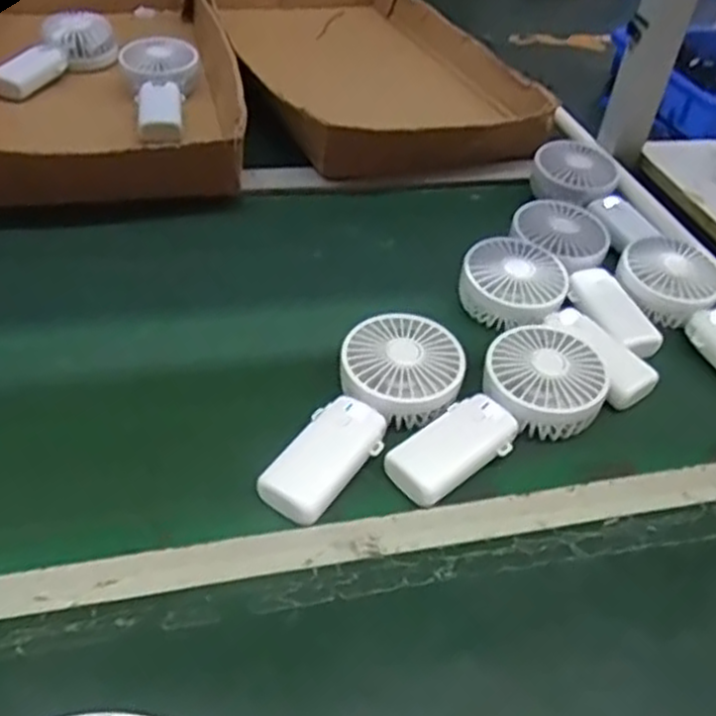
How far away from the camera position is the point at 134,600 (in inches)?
16.42

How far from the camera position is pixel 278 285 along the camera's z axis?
0.65 metres

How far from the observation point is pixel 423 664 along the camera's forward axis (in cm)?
40.7

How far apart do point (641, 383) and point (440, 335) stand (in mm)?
160

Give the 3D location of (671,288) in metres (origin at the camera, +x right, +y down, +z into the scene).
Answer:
(0.268, -0.059, 0.646)

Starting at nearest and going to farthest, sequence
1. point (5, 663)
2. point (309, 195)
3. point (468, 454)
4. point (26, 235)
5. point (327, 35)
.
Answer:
1. point (5, 663)
2. point (468, 454)
3. point (26, 235)
4. point (309, 195)
5. point (327, 35)

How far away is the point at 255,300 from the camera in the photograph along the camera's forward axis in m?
0.63

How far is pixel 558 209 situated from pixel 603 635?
0.40 meters

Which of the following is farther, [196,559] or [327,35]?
[327,35]

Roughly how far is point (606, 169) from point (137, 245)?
473 millimetres

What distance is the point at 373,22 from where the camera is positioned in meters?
1.08

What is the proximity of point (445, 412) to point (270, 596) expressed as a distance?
176 mm

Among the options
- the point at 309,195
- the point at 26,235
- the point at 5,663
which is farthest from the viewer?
the point at 309,195

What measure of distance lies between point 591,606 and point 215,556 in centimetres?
22.1

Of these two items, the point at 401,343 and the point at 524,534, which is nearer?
the point at 524,534

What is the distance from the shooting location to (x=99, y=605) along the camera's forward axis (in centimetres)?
41.3

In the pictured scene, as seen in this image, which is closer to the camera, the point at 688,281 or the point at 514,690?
the point at 514,690

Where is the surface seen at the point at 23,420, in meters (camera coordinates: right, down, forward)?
(-0.231, 0.043, 0.526)

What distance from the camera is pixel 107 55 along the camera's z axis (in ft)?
2.93

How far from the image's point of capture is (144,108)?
2.597ft

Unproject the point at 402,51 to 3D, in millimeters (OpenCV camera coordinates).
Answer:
(60, -415, 1023)

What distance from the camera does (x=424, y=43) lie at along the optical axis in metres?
1.04

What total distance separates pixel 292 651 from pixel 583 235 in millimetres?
449
